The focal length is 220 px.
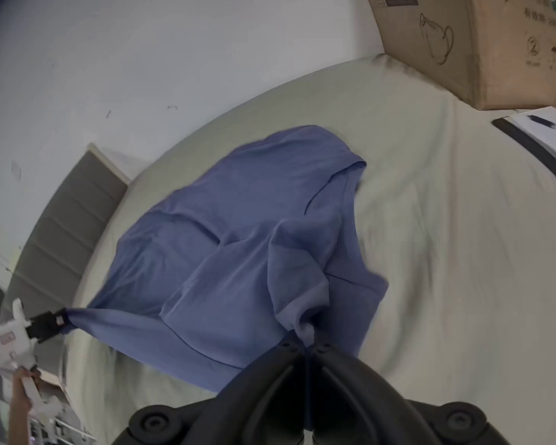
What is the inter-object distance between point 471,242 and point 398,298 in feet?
0.310

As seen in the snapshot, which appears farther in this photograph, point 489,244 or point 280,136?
point 280,136

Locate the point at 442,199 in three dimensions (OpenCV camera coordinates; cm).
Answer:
(17.8, -2.9, 19.3)

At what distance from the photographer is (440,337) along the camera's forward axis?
0.125 meters

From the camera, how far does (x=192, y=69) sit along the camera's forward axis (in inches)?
28.97

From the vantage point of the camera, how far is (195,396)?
19.0cm

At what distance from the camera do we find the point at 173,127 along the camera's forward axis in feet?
3.103

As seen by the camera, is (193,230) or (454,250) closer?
(454,250)

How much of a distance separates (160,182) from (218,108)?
1.400ft

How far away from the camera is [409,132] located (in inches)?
10.99

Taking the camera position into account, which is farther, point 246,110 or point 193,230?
point 246,110

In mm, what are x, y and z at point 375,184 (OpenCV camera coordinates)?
(119, -49, 249)

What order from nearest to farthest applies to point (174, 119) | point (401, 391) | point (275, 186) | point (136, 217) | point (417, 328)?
point (401, 391) → point (417, 328) → point (275, 186) → point (136, 217) → point (174, 119)

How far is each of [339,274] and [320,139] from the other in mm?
241

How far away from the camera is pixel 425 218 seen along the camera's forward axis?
192 millimetres

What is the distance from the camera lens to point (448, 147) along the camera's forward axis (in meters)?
0.227

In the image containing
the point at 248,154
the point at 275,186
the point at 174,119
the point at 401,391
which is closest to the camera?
the point at 401,391

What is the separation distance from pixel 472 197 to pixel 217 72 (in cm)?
95.3

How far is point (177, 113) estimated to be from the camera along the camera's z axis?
2.922 feet

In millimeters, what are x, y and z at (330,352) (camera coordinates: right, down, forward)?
(20, 52, 75)

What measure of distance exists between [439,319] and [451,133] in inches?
10.69

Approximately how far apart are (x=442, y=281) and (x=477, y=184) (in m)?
0.134

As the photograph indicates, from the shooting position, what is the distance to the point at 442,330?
0.418 feet
